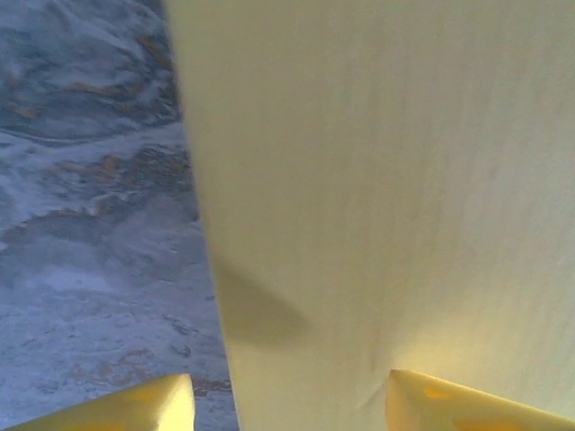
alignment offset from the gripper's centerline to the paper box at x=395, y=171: 0.02 meters right / 0.04 meters up.
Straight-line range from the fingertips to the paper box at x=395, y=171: 0.05 meters.
